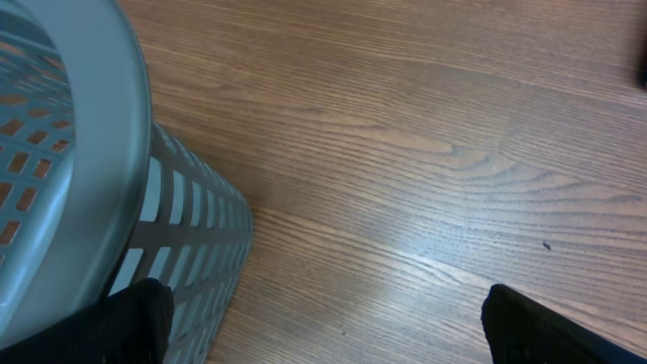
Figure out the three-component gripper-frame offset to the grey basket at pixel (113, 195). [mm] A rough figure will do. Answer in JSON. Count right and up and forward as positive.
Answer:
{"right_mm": -50, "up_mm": 35, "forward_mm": -1}
